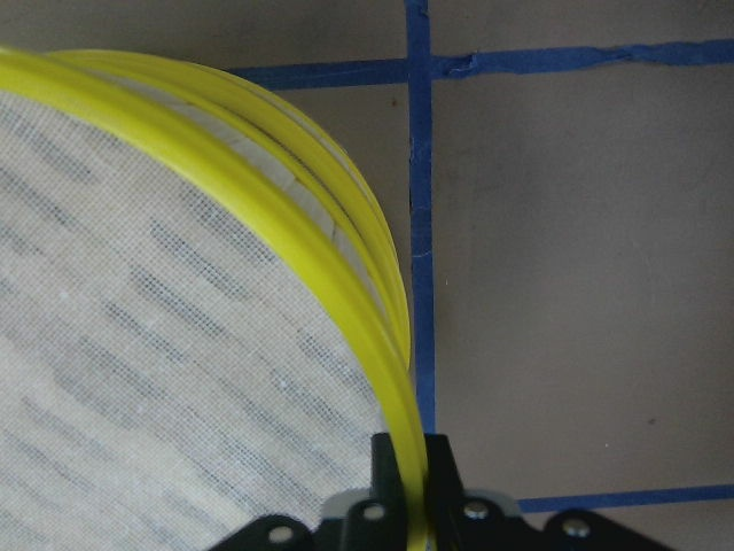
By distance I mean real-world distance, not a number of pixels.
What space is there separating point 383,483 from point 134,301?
8.7cm

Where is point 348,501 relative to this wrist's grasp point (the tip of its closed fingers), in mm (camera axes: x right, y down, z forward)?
(-17, -6, -39)

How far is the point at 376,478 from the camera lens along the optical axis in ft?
0.434

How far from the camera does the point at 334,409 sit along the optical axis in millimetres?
158

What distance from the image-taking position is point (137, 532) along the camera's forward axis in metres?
0.177

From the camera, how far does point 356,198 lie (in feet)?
0.599

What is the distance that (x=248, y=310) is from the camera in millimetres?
151

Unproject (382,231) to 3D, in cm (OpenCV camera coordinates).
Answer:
(0.5, -1.8, 22.1)

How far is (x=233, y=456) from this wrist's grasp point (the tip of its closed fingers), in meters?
0.055

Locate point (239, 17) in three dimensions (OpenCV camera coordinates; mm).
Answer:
(-54, -107, 222)

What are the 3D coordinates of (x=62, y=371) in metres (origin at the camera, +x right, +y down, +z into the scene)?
(-0.093, 0.029, 0.162)

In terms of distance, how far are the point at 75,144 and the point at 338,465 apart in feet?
0.383

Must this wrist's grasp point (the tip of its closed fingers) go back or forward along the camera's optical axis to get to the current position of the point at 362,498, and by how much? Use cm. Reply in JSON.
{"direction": "back", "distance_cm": 3.9}

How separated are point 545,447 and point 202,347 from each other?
21.2 centimetres

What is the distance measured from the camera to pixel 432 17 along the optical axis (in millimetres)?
223

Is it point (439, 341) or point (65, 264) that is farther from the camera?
point (439, 341)

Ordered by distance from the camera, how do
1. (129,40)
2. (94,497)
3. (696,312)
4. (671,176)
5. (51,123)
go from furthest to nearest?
(696,312) → (671,176) → (129,40) → (94,497) → (51,123)

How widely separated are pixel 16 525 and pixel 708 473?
1.102ft

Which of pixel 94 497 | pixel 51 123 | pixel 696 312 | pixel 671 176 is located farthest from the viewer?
pixel 696 312

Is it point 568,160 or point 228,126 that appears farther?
point 568,160

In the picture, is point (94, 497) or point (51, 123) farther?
point (94, 497)

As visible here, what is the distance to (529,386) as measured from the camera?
281 mm

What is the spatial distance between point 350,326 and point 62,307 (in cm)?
9.5

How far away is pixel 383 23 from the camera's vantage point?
224 millimetres

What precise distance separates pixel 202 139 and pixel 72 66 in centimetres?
3.0

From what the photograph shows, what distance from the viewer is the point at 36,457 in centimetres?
17.1

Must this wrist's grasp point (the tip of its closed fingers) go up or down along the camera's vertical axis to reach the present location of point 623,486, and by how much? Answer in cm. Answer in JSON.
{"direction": "down", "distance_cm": 6.2}
